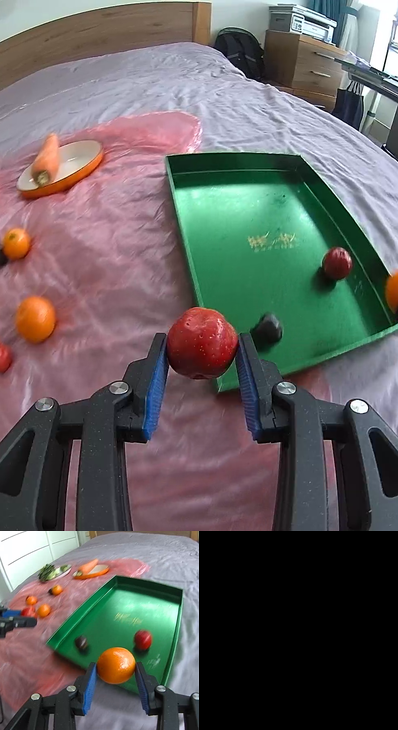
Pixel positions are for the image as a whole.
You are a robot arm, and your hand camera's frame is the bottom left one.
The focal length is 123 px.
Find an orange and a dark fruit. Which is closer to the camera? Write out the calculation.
Orange: at (116, 665), depth ≈ 10.8 cm
Dark fruit: at (81, 642), depth ≈ 21.9 cm
Comparison: 10.8 < 21.9
Closer to the camera: orange
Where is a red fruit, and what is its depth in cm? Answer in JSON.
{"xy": [143, 639], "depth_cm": 20.2}
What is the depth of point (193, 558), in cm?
67.7
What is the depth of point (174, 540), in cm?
90.1
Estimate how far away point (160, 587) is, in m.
0.33
